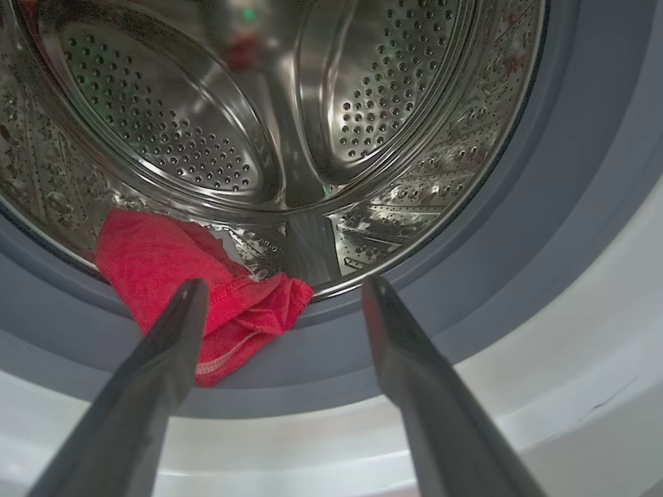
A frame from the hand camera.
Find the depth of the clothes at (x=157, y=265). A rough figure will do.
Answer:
Roughly 9 inches
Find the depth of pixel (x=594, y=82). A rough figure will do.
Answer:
Roughly 5 inches
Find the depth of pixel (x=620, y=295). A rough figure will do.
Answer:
Roughly 7 inches
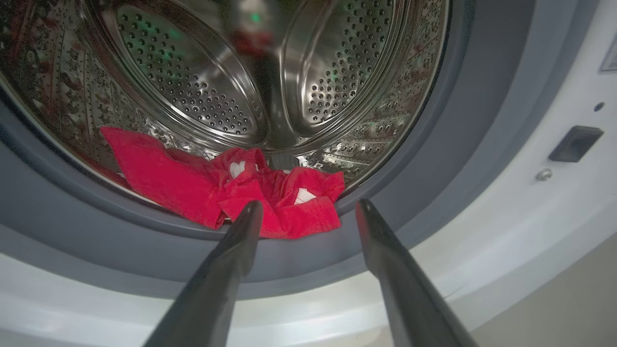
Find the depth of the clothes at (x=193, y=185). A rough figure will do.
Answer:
Roughly 9 inches
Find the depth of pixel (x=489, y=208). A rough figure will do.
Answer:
Roughly 5 inches
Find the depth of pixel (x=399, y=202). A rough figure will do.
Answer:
Roughly 6 inches
